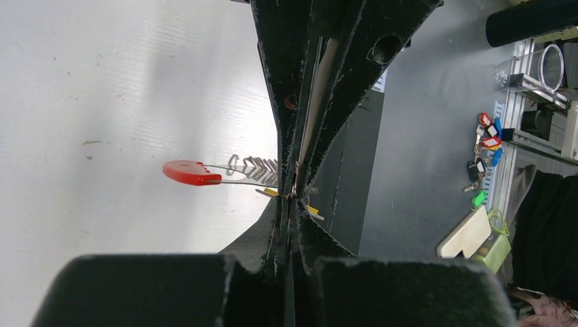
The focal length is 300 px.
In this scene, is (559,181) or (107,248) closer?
(107,248)

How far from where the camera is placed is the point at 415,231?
22.07 inches

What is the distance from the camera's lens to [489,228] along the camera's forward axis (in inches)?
26.13

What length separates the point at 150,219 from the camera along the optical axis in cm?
33.9

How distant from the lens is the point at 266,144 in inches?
15.76

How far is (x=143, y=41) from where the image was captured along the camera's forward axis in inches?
12.73

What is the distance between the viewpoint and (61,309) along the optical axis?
1.18 inches

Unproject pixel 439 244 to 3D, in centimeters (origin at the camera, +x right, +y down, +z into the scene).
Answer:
(30.0, 16.0, 59.8)

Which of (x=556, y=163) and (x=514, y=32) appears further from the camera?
(x=556, y=163)

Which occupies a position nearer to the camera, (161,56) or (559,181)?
(161,56)

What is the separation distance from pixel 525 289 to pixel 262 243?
1.100 m

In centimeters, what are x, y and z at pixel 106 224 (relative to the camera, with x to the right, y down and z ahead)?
(-20.2, 6.3, 31.9)

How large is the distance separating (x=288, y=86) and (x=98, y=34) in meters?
0.306

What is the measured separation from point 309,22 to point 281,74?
19 mm

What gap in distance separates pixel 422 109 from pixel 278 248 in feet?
1.762

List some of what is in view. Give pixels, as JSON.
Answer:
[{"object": "clear container", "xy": [538, 68]}]

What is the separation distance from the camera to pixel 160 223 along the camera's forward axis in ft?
1.130

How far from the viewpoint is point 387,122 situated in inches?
19.86
